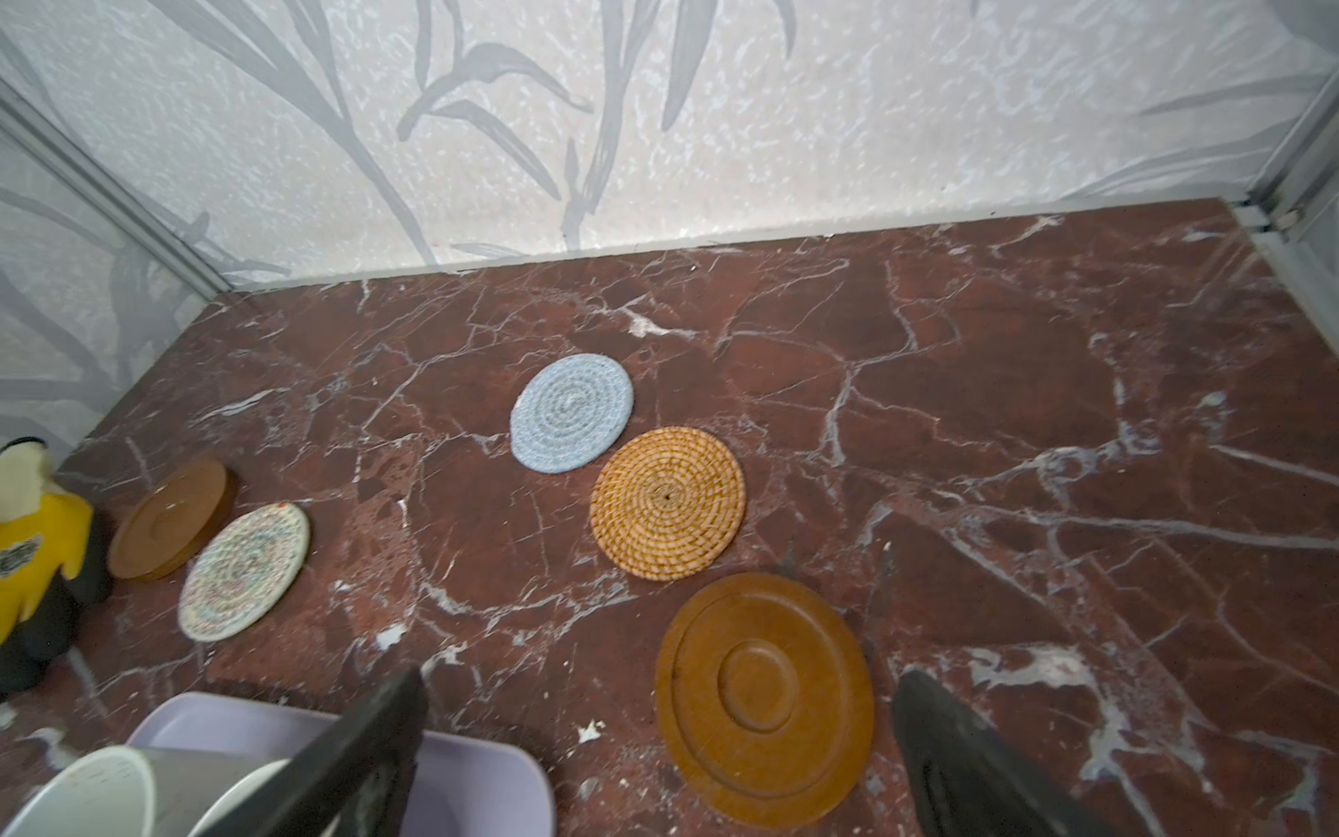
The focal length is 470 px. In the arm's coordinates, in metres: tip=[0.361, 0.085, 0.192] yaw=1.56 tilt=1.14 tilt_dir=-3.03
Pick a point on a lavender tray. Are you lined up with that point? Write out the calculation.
Lavender tray: pixel (481, 792)
Where the gripper would land if it went straight down: (738, 763)
Offset right in the picture ≈ -0.138 m
Offset up in the picture ≈ -0.008 m
Picture right, in the arm's axes = (cos(yaw), sin(yaw)) = (cos(1.56), sin(1.56)) = (0.011, 1.000)
Picture up, in the arm's axes = (-sin(yaw), cos(yaw)) = (-1.000, 0.011)
Move = offset right × picture right + offset up × picture up = -0.138 × (0.011, 1.000) + (-0.008) × (-1.000, 0.011) = (0.006, -0.138) m
Goal = tip + move = (0.361, 0.085) + (0.006, -0.138) = (0.367, -0.053) m
Length of the move = √(0.006² + (-0.138)²) = 0.138 m
Lined up (within 0.02 m)? 0.138 ≥ 0.02, so no
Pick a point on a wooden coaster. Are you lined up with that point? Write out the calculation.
Wooden coaster: pixel (764, 692)
Where the gripper would land if it went straight down: (738, 763)
Offset right in the picture ≈ 0.017 m
Offset up in the picture ≈ 0.028 m
Picture right, in the arm's axes = (cos(yaw), sin(yaw)) = (cos(1.56), sin(1.56)) = (0.011, 1.000)
Picture up, in the arm's axes = (-sin(yaw), cos(yaw)) = (-1.000, 0.011)
Move = offset right × picture right + offset up × picture up = 0.017 × (0.011, 1.000) + 0.028 × (-1.000, 0.011) = (-0.028, 0.017) m
Goal = tip + move = (0.361, 0.085) + (-0.028, 0.017) = (0.333, 0.102) m
Length of the move = √((-0.028)² + 0.017²) = 0.033 m
Lined up (within 0.02 m)? 0.033 ≥ 0.02, so no
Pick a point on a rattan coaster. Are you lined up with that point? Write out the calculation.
Rattan coaster: pixel (667, 501)
Where the gripper would land if it went straight down: (738, 763)
Offset right in the picture ≈ -0.031 m
Offset up in the picture ≈ 0.139 m
Picture right, in the arm's axes = (cos(yaw), sin(yaw)) = (cos(1.56), sin(1.56)) = (0.011, 1.000)
Picture up, in the arm's axes = (-sin(yaw), cos(yaw)) = (-1.000, 0.011)
Move = offset right × picture right + offset up × picture up = -0.031 × (0.011, 1.000) + 0.139 × (-1.000, 0.011) = (-0.139, -0.029) m
Goal = tip + move = (0.361, 0.085) + (-0.139, -0.029) = (0.222, 0.056) m
Length of the move = √((-0.139)² + (-0.029)²) = 0.142 m
Lined up (within 0.02 m)? 0.142 ≥ 0.02, so no
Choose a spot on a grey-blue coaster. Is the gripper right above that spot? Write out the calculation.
Grey-blue coaster: pixel (574, 405)
Where the gripper would land if it went straight down: (738, 763)
Offset right in the picture ≈ -0.105 m
Offset up in the picture ≈ 0.229 m
Picture right, in the arm's axes = (cos(yaw), sin(yaw)) = (cos(1.56), sin(1.56)) = (0.011, 1.000)
Picture up, in the arm's axes = (-sin(yaw), cos(yaw)) = (-1.000, 0.011)
Move = offset right × picture right + offset up × picture up = -0.105 × (0.011, 1.000) + 0.229 × (-1.000, 0.011) = (-0.230, -0.102) m
Goal = tip + move = (0.361, 0.085) + (-0.230, -0.102) = (0.131, -0.017) m
Length of the move = √((-0.230)² + (-0.102)²) = 0.252 m
Lined up (within 0.02 m)? 0.252 ≥ 0.02, so no
